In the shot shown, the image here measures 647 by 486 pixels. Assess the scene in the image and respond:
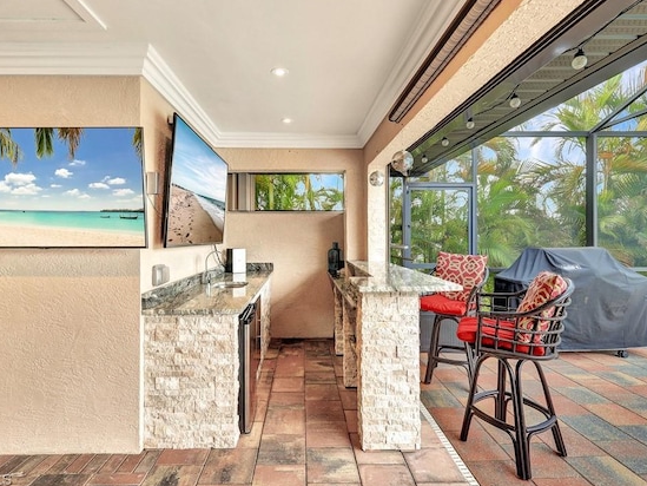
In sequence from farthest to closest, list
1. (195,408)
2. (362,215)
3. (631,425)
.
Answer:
(362,215) > (631,425) > (195,408)

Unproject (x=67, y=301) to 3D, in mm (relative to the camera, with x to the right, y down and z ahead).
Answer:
(-1589, 362, 1997)

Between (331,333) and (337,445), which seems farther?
(331,333)

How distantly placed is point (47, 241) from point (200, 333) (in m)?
1.08

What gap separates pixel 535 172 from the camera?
5209 millimetres

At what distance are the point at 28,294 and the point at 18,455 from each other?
98cm

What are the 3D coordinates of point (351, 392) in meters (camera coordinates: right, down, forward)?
(0.23, 1.27, 2.85)

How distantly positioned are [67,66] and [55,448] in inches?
92.1

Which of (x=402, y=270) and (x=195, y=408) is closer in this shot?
(x=195, y=408)

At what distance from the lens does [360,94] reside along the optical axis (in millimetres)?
2746

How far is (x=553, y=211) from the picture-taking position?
5.20 metres

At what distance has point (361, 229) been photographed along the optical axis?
4009mm

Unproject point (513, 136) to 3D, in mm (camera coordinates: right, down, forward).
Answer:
(2798, -1579, 5087)

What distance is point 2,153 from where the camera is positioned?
6.19 ft

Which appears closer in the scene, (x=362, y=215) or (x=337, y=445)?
(x=337, y=445)

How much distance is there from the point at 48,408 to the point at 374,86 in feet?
10.2

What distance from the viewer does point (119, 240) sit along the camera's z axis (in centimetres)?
197

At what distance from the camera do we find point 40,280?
1989 millimetres

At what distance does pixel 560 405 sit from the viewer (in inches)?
107

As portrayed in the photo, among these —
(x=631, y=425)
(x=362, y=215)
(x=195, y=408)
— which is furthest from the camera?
(x=362, y=215)

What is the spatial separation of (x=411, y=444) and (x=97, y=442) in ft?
6.35

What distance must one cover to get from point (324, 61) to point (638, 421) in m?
3.33

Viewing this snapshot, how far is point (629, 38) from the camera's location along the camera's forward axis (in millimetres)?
1946
